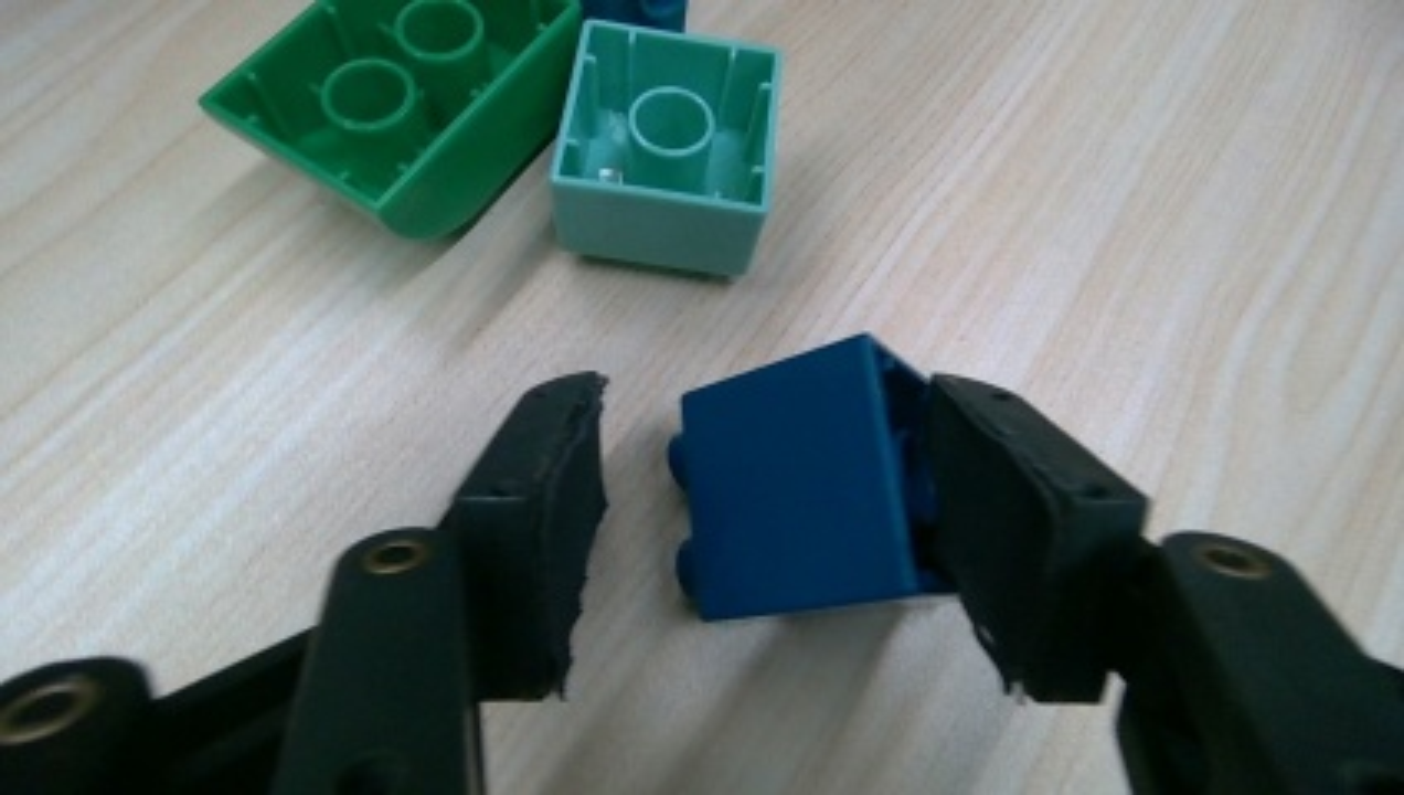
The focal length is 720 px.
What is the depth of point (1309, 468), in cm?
12.4
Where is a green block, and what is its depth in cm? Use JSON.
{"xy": [402, 91], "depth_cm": 10.8}
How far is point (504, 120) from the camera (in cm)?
11.0
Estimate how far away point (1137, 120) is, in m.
0.149
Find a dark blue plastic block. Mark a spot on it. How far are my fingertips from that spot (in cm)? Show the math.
Where the fingertips would meet: pixel (766, 439), depth ~ 11.2 cm
Dark blue plastic block: pixel (786, 452), depth ~ 8.8 cm
Ahead = object depth - fingertip depth = 8.8 - 11.2 = -2.4 cm
Right of the fingertips ~ 0.0 cm
Down from the fingertips ~ 0.0 cm
Total distance = sqrt(ahead**2 + right**2 + down**2) = sqrt((-2.4)**2 + 0.0**2 + 0.0**2) = 2.4 cm
